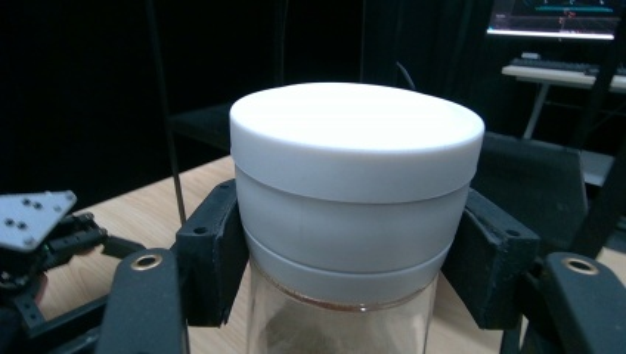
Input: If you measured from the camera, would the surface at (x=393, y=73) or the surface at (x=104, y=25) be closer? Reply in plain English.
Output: The surface at (x=104, y=25) is closer.
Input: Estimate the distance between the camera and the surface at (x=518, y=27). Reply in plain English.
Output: 1.518 meters or so.
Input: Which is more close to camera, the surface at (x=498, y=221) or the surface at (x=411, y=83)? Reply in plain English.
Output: Going with the surface at (x=498, y=221).
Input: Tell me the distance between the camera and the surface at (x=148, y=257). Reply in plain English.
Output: That's 0.067 meters.
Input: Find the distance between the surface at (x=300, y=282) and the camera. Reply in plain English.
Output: Estimated at 0.070 meters.
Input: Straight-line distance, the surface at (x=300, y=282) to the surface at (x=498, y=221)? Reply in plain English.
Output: Around 0.049 meters.
